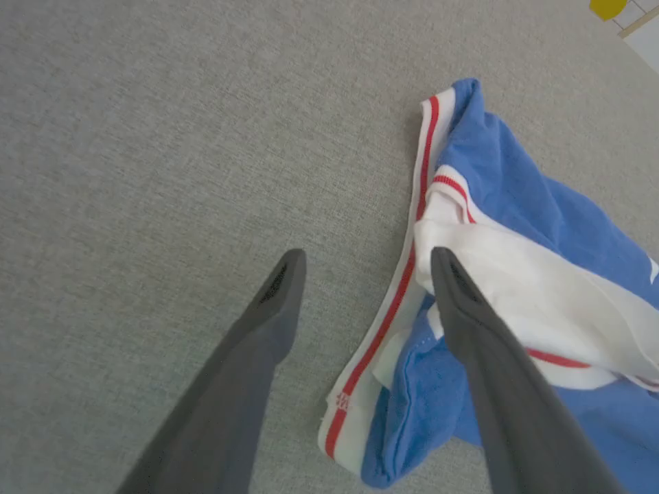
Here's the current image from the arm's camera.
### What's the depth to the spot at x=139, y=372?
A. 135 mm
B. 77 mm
A

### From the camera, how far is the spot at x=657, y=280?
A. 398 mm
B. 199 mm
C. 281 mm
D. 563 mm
B

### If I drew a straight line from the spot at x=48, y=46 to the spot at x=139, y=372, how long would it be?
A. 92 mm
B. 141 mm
B

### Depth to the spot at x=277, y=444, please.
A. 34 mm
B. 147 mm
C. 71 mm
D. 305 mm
B

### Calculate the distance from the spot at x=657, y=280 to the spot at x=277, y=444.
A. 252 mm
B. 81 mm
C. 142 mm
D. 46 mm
A

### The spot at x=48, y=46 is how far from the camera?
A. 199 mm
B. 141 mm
B

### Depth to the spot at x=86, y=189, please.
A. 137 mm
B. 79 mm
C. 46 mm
A

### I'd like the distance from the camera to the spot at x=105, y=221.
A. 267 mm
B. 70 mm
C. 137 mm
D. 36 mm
C

